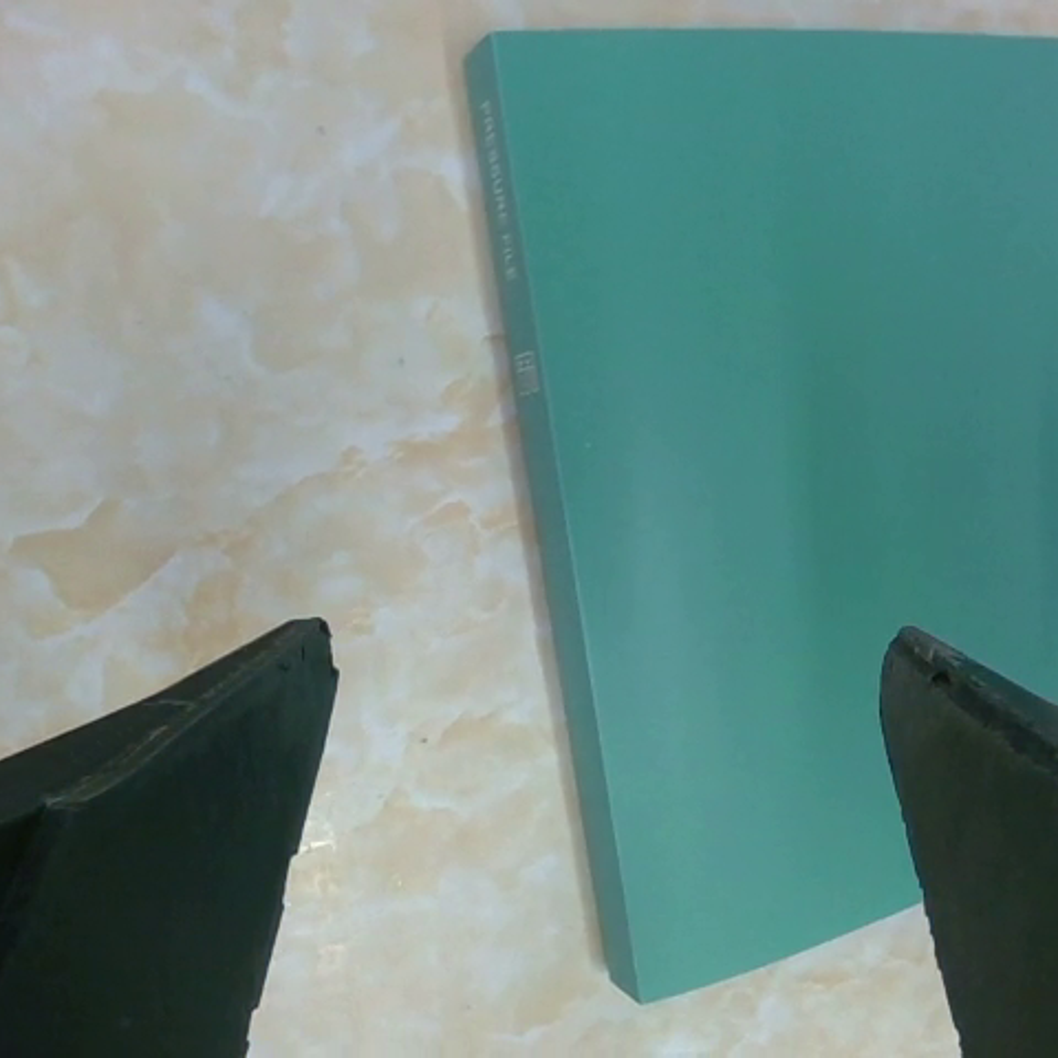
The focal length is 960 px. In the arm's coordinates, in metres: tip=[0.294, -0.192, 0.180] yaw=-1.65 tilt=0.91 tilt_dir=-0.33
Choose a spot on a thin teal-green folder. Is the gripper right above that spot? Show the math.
Thin teal-green folder: pixel (792, 203)
Where the gripper would land: (439, 586)
Gap right in the image ≈ 0.117 m
Gap up in the image ≈ 0.131 m
Image right, in the arm's axes = (cos(yaw), sin(yaw)) = (cos(-1.65), sin(-1.65)) = (-0.079, -0.997)
Image up, in the arm's axes = (-sin(yaw), cos(yaw)) = (0.997, -0.079)
Move = gap right · image right + gap up · image up = 0.117 · (-0.079, -0.997) + 0.131 · (0.997, -0.079) = (0.121, -0.127) m
Target = tip + move = (0.294, -0.192) + (0.121, -0.127) = (0.415, -0.319) m
Distance to move = √(0.121² + (-0.127)²) = 0.175 m
Lined up (within 0.02 m)? 0.175 ≥ 0.02, so no
